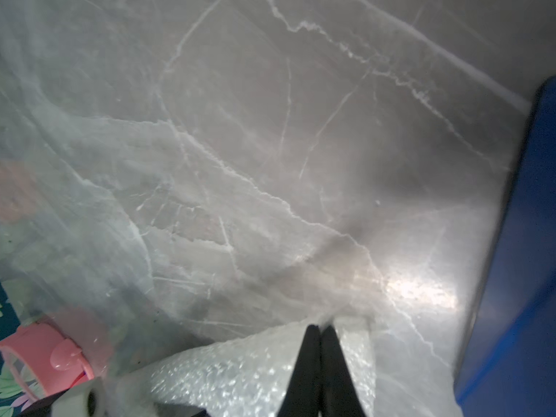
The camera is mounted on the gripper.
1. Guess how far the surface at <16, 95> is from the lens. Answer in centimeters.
24.6 centimetres or so.
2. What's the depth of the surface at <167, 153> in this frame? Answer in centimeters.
It's 17.7 centimetres away.
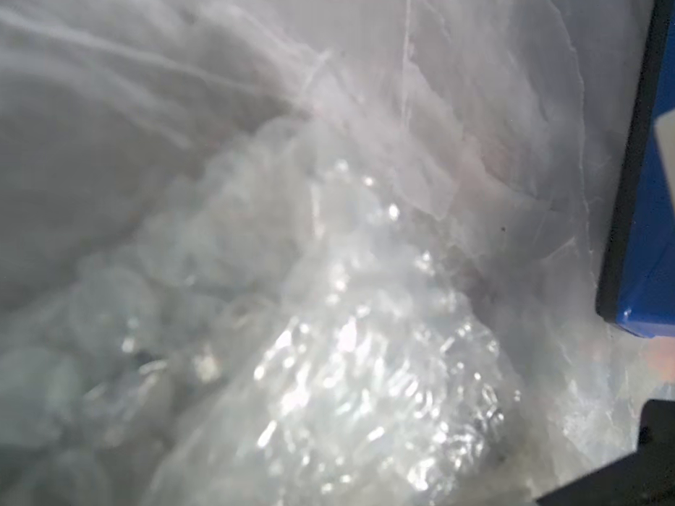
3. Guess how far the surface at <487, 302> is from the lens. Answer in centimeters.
13.3 centimetres or so.
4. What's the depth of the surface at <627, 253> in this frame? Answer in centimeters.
It's 19.7 centimetres away.
